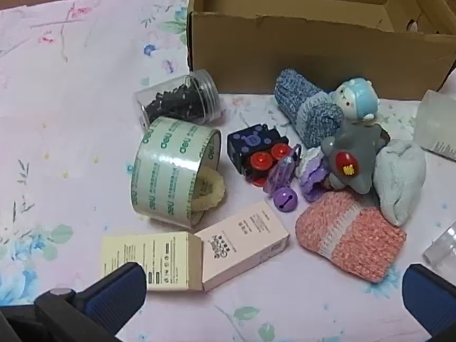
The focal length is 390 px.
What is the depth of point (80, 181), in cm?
33.6
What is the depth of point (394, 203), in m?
0.306
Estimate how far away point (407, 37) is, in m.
0.359
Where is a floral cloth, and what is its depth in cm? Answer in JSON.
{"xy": [16, 183], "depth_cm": 32.3}
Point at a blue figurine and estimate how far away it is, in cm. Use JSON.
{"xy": [357, 98], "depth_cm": 38.5}
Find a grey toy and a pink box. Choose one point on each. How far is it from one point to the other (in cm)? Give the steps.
Grey toy: at (351, 150), depth ≈ 29.6 cm
Pink box: at (254, 234), depth ≈ 30.0 cm
Offset in the image plane ≈ 9.8 cm
Depth offset = 30.0 − 29.6 = 0.4 cm
Straight-line distance = √(offset in the image plane² + depth offset²) = √(9.8² + 0.4²) = 9.8 cm
